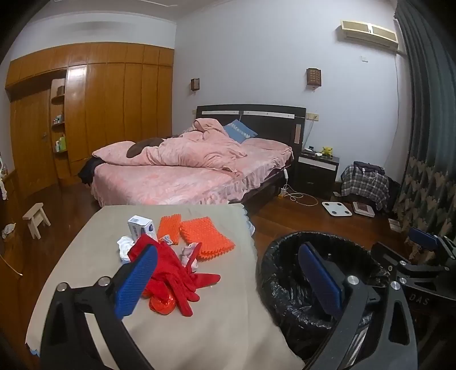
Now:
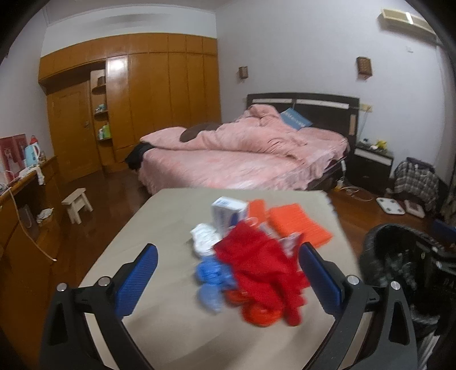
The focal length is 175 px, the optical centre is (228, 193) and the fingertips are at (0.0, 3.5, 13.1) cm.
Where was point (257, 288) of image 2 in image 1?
[153, 284]
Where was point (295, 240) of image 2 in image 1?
[193, 248]
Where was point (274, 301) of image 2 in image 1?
[165, 294]
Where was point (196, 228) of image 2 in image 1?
[120, 239]
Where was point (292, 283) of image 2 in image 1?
[183, 282]
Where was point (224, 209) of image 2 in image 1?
[135, 224]
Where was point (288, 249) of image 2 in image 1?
[186, 256]
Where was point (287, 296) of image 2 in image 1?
[174, 291]
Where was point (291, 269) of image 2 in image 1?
[185, 271]
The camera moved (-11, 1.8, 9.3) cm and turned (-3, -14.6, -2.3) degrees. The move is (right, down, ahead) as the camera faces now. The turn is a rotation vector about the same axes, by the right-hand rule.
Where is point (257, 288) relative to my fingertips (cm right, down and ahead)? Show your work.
In image 1: (153, 284)
Lens distortion: too large to triangulate
Depth by eye ≈ 21.1 cm
Right of the camera ≈ 3.9 cm
Down from the camera ≈ 12.8 cm
Offset = (right, down, depth) - fingertips = (3.9, 12.8, 21.1) - (0.0, 3.5, 13.1) = (3.9, 9.3, 8.0) cm
Between the fingers? no
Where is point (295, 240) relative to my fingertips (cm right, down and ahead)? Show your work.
In image 1: (193, 248)
Lens distortion: too large to triangulate
Depth by eye ≈ 30.4 cm
Right of the camera ≈ 12.8 cm
Down from the camera ≈ 8.7 cm
Offset = (right, down, depth) - fingertips = (12.8, 8.7, 30.4) - (0.0, 3.5, 13.1) = (12.8, 5.2, 17.3) cm
Between the fingers? no
